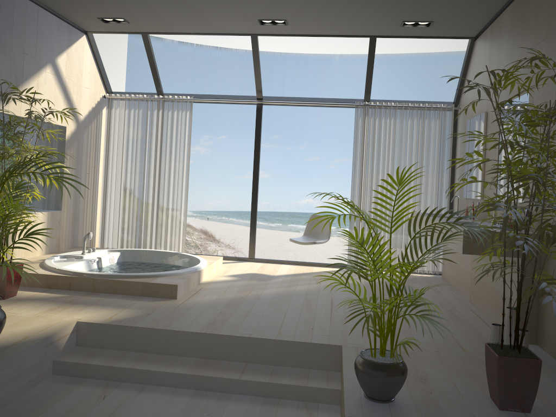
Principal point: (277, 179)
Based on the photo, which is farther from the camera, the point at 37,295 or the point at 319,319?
the point at 37,295

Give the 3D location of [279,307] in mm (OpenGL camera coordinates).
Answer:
(16, -1067, -4025)

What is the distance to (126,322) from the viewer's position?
11.1ft

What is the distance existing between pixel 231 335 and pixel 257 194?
3.15 meters

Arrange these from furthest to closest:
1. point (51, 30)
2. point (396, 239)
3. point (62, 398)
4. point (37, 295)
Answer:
point (396, 239) > point (51, 30) > point (37, 295) > point (62, 398)

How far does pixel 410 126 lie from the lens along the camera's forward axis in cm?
594

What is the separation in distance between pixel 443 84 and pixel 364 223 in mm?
11004

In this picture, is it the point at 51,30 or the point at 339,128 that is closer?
the point at 51,30

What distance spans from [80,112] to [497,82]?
4988mm

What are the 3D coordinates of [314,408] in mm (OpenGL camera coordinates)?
(214, -1332, -2803)

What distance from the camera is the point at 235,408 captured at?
108 inches

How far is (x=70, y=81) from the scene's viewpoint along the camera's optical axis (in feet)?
18.3

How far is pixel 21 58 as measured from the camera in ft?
15.4

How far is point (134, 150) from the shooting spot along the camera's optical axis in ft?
20.8

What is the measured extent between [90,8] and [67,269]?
2679mm

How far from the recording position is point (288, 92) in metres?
16.5

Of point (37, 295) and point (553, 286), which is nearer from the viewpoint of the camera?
point (553, 286)

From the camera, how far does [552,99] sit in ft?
10.9

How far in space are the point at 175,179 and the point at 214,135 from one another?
10114 millimetres

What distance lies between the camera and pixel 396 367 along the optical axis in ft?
7.48

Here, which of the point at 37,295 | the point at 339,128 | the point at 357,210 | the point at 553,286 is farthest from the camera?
the point at 339,128

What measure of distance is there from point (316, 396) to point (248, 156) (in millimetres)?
13779

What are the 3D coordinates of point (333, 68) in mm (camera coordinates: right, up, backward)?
(1879, 3783, -16386)
